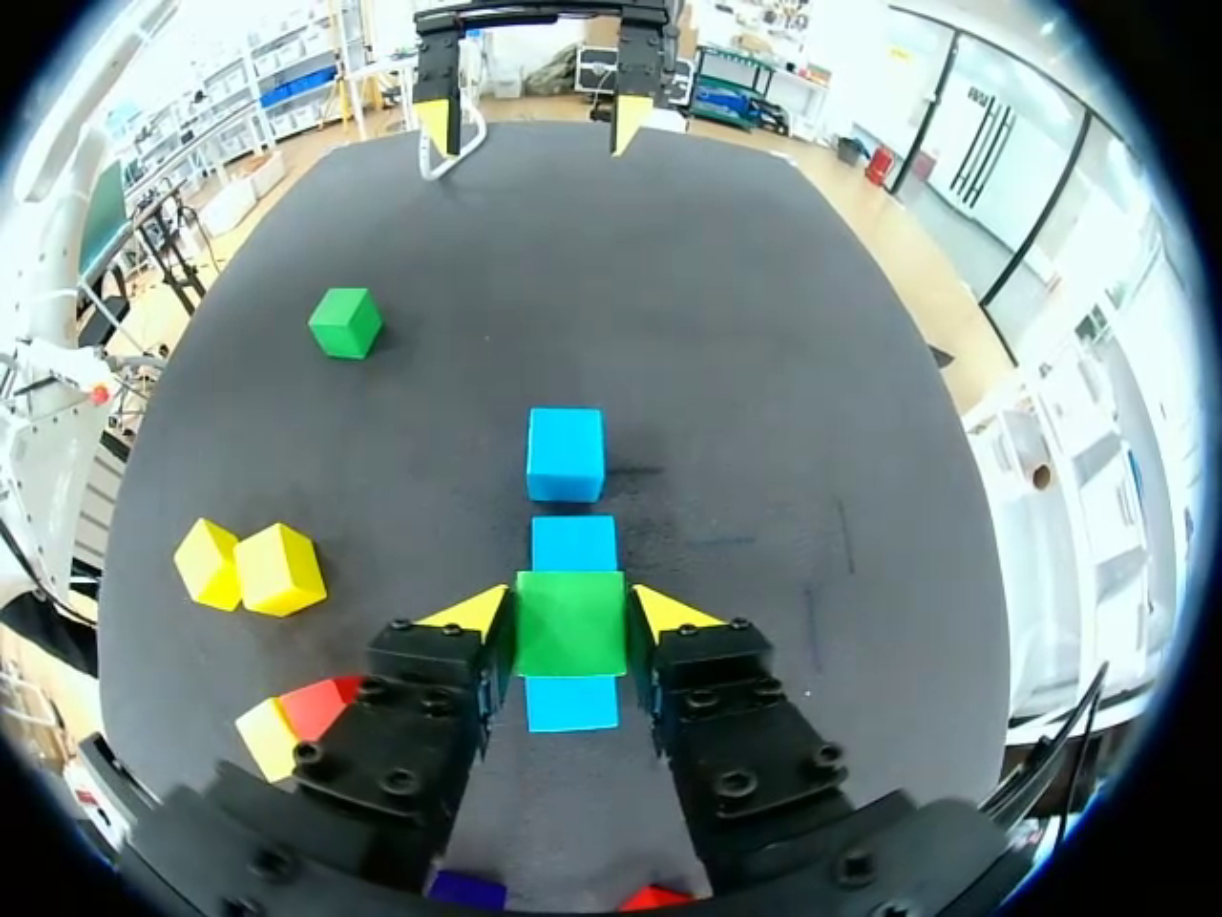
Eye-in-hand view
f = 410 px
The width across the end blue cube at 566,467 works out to 2.9 cm.
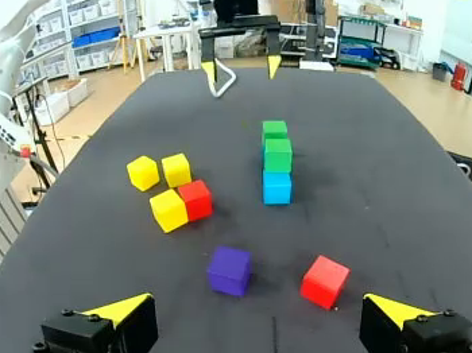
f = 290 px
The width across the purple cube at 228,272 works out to 3.5 cm.
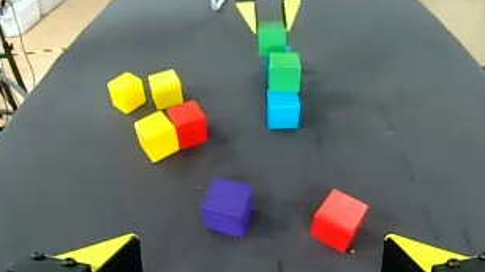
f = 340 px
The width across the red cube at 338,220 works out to 3.1 cm.
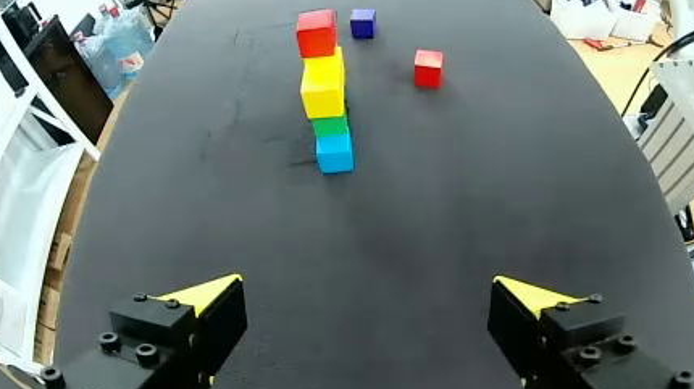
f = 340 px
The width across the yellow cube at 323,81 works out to 3.4 cm.
